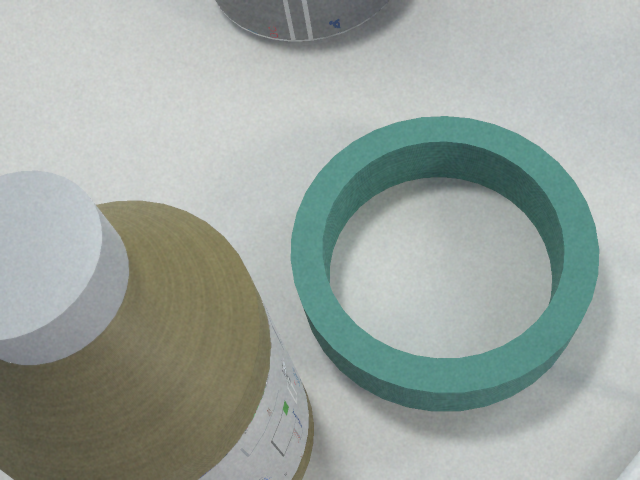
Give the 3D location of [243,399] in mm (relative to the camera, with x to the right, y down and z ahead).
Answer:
(-15, 32, 154)

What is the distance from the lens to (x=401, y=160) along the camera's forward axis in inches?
10.55

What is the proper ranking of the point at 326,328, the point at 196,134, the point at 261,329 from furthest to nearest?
the point at 196,134, the point at 326,328, the point at 261,329

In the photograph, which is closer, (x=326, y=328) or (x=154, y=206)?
(x=154, y=206)

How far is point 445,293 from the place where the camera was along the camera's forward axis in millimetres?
262

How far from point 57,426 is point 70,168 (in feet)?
0.593

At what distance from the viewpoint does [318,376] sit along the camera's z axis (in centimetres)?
25.4

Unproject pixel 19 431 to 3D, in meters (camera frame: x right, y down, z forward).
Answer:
(-0.056, 0.035, 0.142)

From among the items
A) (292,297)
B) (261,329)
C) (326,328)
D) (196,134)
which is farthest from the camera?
(196,134)

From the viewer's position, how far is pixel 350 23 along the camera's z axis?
0.307 m

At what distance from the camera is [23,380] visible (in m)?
0.134

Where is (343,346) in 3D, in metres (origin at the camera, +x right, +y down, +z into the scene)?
(0.007, 0.032, 0.232)

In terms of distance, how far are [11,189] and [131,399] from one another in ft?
0.140

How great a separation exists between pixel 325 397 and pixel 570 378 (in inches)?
3.10

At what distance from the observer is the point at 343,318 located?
23.6 centimetres

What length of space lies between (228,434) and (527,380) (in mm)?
114

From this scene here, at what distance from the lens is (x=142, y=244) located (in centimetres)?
14.5

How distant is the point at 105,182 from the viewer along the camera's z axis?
0.296 meters

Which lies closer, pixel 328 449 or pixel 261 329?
pixel 261 329

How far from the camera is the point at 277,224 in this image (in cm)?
28.0

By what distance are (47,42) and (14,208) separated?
229 mm

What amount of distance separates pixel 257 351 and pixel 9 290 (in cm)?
5.3
